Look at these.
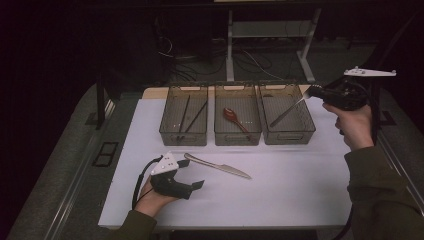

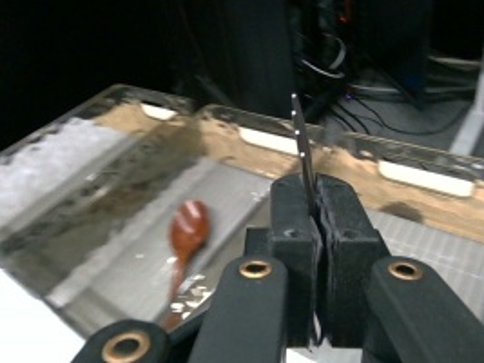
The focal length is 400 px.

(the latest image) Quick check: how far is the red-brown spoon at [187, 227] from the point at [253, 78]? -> 1254mm.
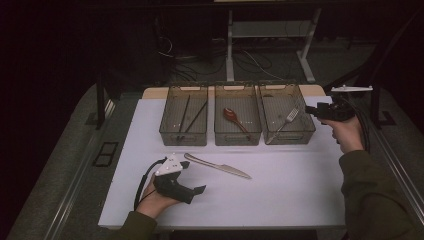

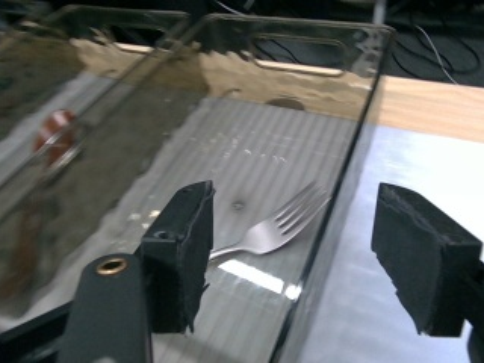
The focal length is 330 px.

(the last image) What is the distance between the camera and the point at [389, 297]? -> 180mm.
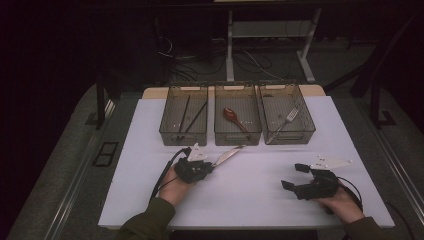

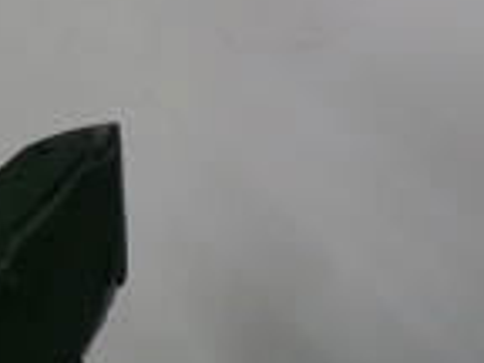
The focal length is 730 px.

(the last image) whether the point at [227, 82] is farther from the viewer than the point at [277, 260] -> Yes.
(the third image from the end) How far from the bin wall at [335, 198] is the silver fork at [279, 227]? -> 83mm.
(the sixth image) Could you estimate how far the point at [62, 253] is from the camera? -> 78mm.
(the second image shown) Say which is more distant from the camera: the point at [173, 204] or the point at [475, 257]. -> The point at [173, 204].
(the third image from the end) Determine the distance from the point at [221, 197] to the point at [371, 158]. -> 118mm.
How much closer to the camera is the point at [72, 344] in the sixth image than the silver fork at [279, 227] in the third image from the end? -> 140mm.
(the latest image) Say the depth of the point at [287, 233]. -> 145mm.
